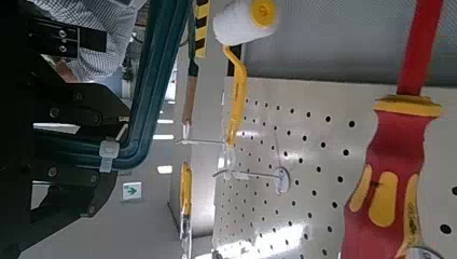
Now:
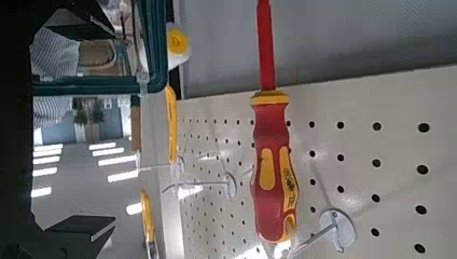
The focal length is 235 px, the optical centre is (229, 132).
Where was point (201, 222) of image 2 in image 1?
[238, 207]
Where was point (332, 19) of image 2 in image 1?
out of view
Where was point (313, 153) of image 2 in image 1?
hidden
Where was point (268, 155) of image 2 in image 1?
[391, 182]
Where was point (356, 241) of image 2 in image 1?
out of view
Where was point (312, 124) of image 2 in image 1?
hidden
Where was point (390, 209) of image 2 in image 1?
out of view
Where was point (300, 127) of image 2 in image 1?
hidden
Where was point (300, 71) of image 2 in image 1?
hidden
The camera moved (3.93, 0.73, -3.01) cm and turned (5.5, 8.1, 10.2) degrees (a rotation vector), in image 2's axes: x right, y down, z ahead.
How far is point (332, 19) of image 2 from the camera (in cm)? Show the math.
Match in image 1: out of view, so can't triangulate
Depth ≈ 22.7 cm
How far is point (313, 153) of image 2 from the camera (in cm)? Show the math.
Match in image 1: hidden, so can't triangulate
Depth ≈ 23.2 cm
